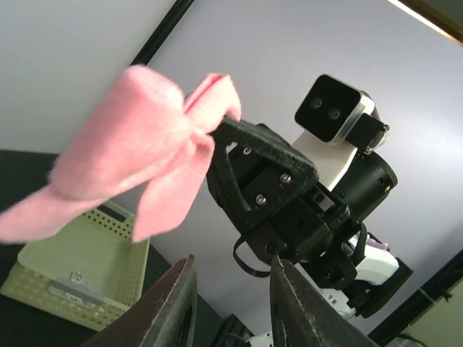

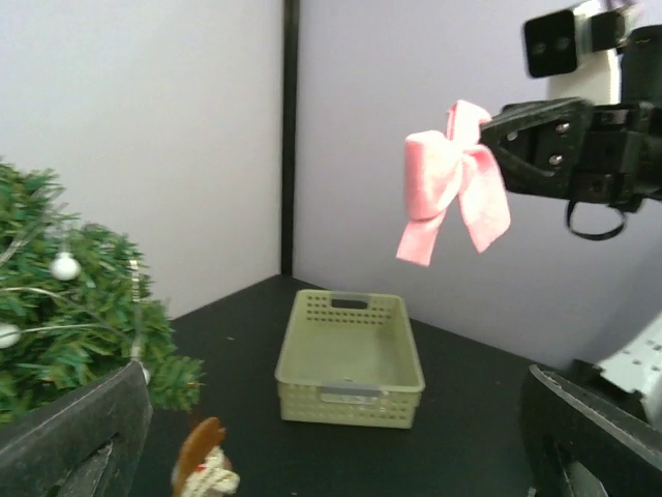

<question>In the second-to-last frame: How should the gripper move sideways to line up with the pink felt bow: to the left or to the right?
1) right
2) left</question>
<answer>2) left</answer>
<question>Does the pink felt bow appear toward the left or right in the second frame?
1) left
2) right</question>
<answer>2) right</answer>
